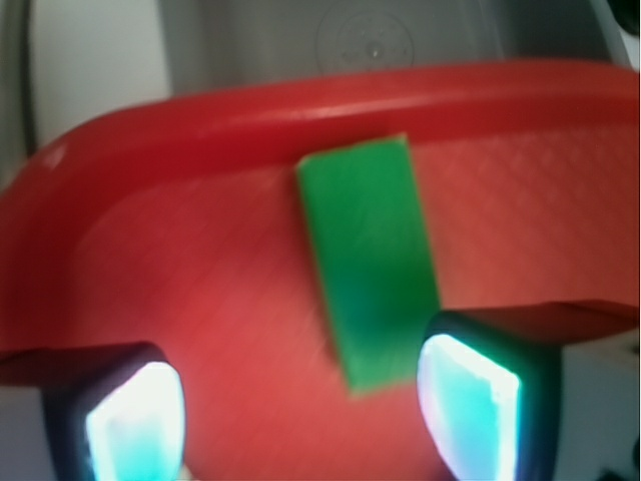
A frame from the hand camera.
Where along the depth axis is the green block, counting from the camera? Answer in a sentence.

The camera sees the green block at a depth of 94 mm.

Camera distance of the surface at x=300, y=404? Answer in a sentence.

The scene depth at the surface at x=300, y=404 is 105 mm.

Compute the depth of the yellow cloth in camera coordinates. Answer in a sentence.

I can't find the yellow cloth in this picture.

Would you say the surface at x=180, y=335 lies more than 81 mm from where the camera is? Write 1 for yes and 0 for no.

1

